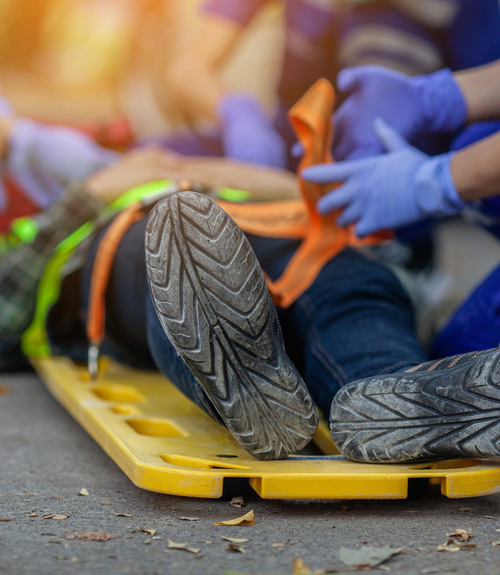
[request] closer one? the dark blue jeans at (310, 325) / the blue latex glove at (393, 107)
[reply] The dark blue jeans
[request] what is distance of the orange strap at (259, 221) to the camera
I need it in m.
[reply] 1.356 m
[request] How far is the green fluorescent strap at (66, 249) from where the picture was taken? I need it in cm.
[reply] 159.3 cm
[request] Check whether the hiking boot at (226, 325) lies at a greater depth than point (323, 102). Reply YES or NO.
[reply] NO
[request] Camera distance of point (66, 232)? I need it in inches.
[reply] 65.1 in
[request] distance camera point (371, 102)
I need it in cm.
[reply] 151.3 cm
